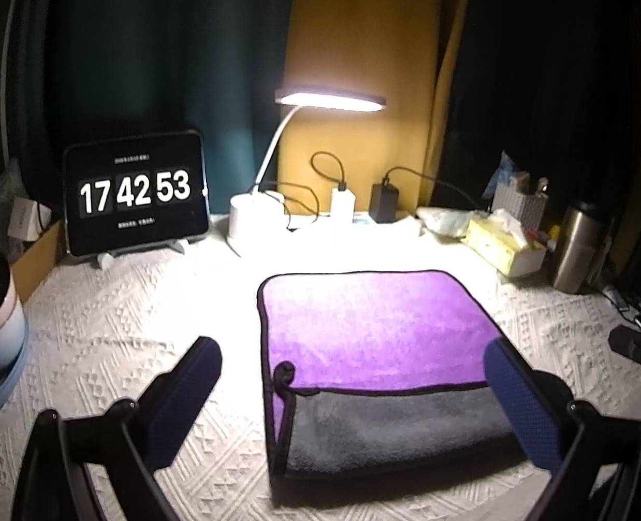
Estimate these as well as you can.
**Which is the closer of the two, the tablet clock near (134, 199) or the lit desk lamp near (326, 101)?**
lit desk lamp

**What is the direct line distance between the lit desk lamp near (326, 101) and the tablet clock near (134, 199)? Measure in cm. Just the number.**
33.7

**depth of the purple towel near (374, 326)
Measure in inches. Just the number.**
14.7

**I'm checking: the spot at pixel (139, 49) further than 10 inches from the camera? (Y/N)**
Y

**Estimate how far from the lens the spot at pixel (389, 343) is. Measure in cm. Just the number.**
34.9

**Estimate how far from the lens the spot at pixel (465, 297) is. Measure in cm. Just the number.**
43.3

